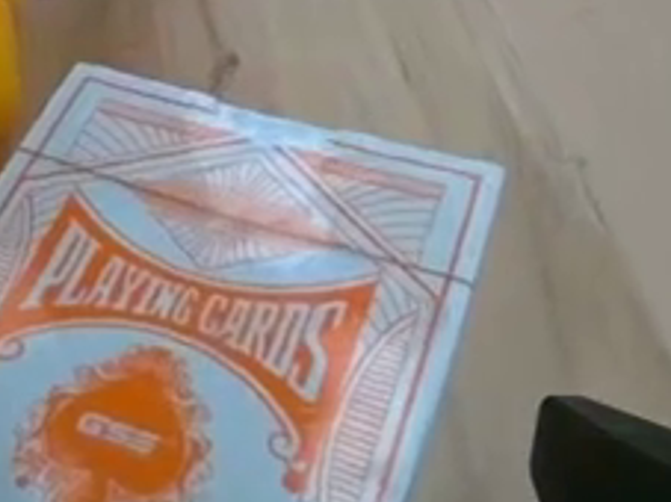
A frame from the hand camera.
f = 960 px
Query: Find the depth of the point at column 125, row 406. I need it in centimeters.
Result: I'd estimate 11.0 cm.
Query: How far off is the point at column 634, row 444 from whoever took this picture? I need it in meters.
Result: Roughly 0.099 m.
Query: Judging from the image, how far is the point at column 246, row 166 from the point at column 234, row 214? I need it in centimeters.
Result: Just about 0.9 cm.
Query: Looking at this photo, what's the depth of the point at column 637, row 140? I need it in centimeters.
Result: 17.4 cm.
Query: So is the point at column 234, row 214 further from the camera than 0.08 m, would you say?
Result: yes
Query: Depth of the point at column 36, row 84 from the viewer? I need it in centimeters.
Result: 16.9 cm from the camera.
